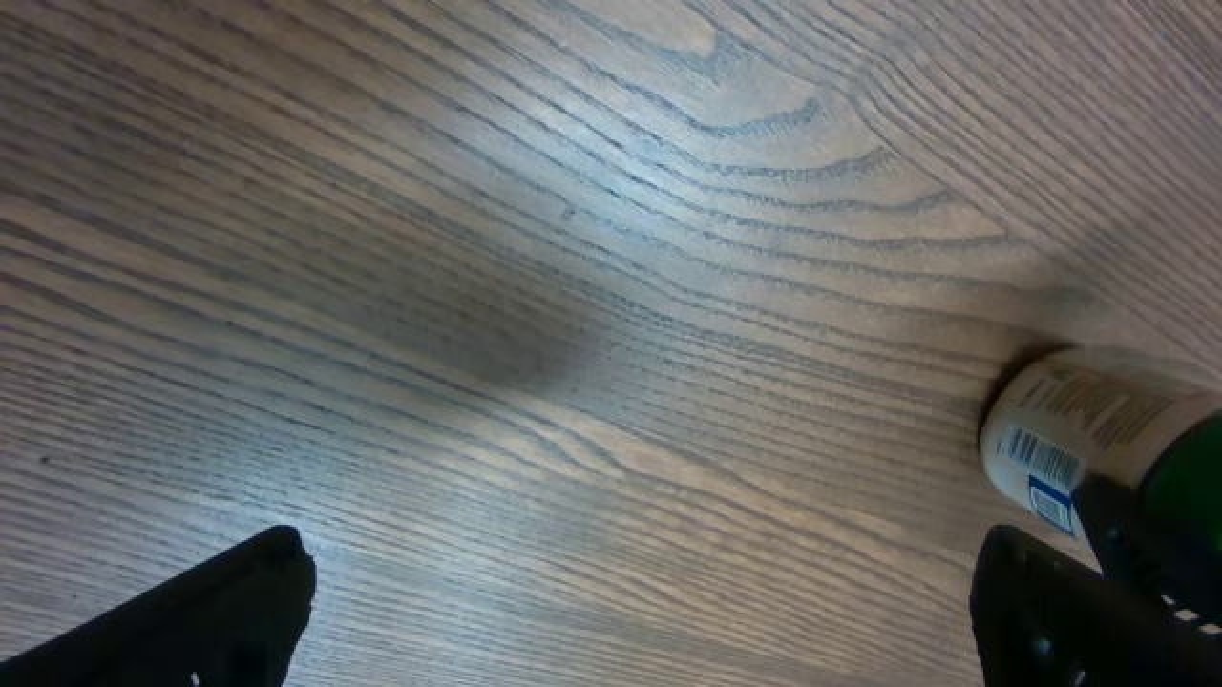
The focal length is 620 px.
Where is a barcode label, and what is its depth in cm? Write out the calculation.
Pixel: (1033, 451)
Endpoints: (1005, 437), (1073, 476)
Span in pixels = sqrt((1073 - 1005)**2 + (476 - 437)**2) = 78 px
True span ~ 2.7 cm
Distance from the camera = focal length * true span / span in pixels = 620 * 2.7 / 78 = 21.5 cm
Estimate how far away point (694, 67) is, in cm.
18.0
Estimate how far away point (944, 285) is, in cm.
22.4
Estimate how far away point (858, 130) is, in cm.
19.8
